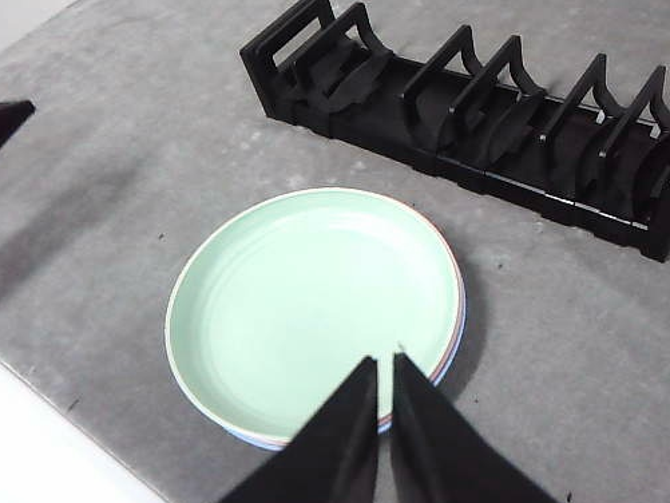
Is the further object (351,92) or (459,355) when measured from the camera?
(351,92)

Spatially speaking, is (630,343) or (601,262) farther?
(601,262)

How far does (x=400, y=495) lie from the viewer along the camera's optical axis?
11.5 cm

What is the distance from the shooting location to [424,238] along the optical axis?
44.2 cm

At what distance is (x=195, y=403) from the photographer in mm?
397

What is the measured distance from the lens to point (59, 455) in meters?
0.44

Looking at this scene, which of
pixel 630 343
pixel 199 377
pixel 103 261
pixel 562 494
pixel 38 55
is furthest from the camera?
pixel 38 55

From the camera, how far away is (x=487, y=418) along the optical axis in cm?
37.6

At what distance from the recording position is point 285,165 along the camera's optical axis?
0.57m

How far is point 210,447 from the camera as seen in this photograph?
0.41m

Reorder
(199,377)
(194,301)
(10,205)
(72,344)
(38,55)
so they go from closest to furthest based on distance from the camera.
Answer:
1. (199,377)
2. (194,301)
3. (72,344)
4. (10,205)
5. (38,55)

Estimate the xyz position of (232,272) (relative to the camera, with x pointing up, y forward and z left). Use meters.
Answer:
(-0.016, 0.473, 0.079)

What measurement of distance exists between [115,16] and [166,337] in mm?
596

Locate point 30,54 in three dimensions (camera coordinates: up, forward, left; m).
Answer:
(0.265, 0.836, 0.406)

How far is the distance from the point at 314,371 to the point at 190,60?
46.6 cm

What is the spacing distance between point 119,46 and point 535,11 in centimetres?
51.6

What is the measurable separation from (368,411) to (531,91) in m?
0.46

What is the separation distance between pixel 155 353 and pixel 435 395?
40.5 cm

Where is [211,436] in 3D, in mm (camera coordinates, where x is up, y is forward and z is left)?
(-124, 419, 82)

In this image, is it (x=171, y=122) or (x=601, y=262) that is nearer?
(x=601, y=262)

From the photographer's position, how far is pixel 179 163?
611 millimetres

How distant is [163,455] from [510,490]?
1.267ft

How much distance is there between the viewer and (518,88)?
1.693 feet
